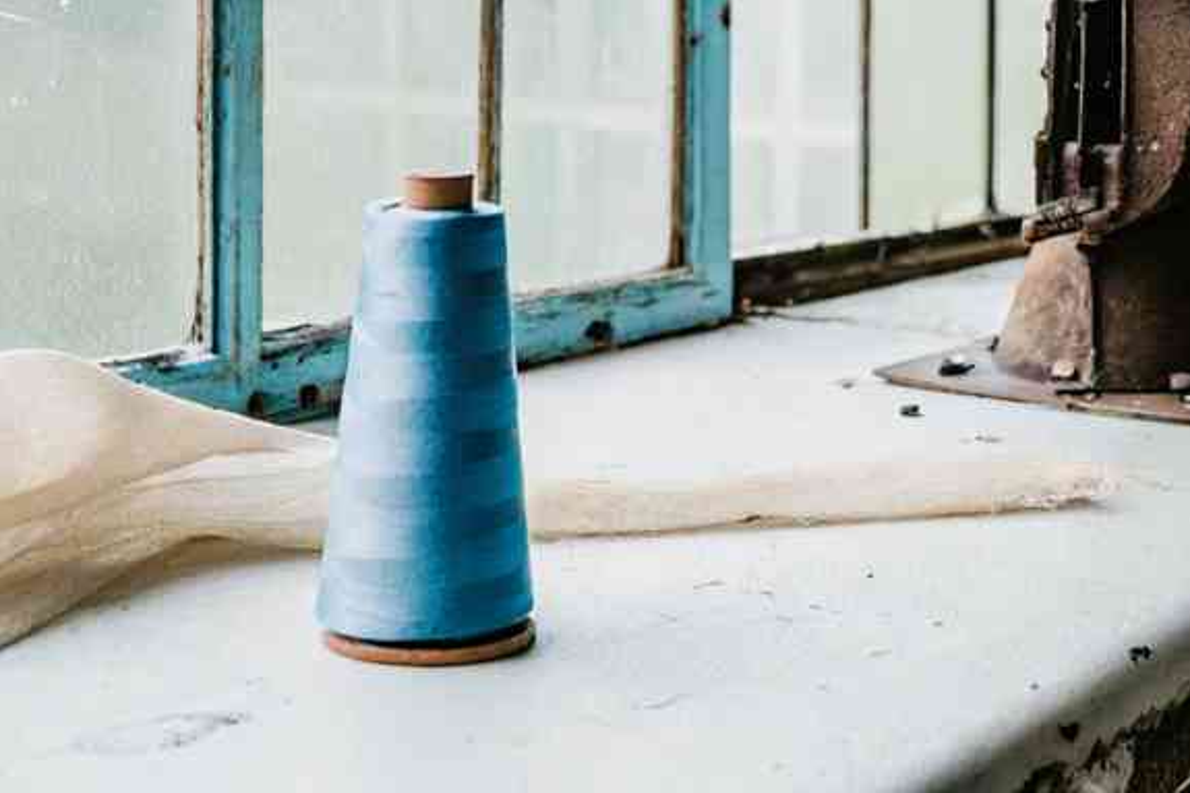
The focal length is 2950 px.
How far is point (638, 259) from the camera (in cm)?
158.0
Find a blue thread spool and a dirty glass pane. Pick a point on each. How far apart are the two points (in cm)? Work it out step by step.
Blue thread spool: at (429, 442), depth ≈ 103.3 cm
Dirty glass pane: at (363, 25), depth ≈ 141.7 cm
Gap in the image plane ≈ 17.2 cm
Depth gap = 141.7 - 103.3 = 38.4 cm
Straight-line distance = sqrt(gap in the image plane^2 + depth gap^2) = sqrt(17.2^2 + 38.4^2) = 42.1 cm
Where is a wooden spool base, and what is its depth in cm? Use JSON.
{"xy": [433, 651], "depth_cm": 104.0}
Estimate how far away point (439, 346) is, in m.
1.036
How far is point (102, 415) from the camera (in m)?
1.088
